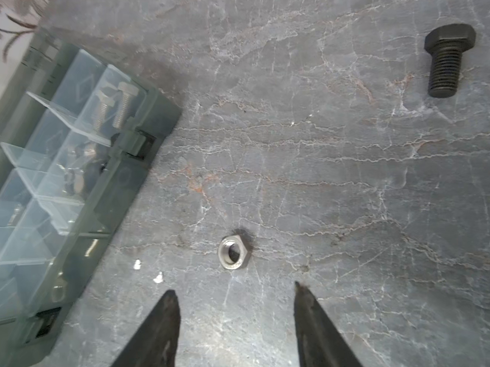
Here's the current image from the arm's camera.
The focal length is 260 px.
Question: how far is the silver hex nut at column 234, row 254 in front of gripper along the direction its pointing
(1) 18.2 centimeters (2) 9.4 centimeters
Answer: (2)

Question: Within 3 centimeters, is the end effector aimed at the silver hex nut at column 234, row 254?
(1) Yes (2) No
Answer: (2)

